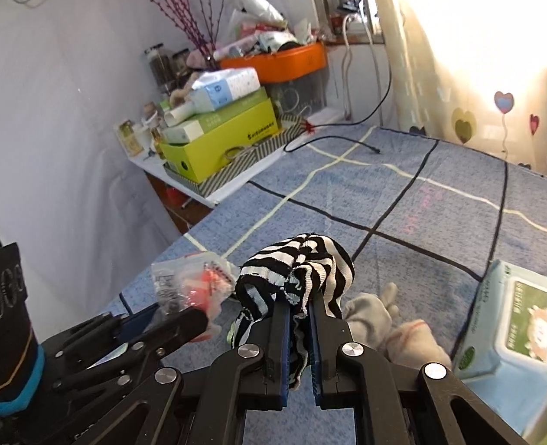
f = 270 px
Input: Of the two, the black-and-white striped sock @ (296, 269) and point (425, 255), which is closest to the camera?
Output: the black-and-white striped sock @ (296, 269)
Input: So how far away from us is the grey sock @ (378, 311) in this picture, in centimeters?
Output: 21.8cm
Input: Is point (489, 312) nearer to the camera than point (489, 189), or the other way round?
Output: point (489, 312)
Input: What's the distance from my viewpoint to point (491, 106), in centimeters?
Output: 34.7cm
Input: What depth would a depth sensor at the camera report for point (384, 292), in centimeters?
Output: 23.8cm
